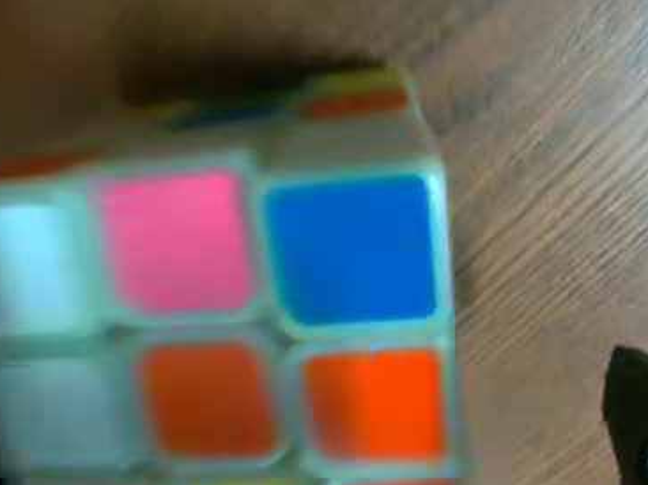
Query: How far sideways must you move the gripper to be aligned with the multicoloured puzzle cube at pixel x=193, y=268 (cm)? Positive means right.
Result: -1.1
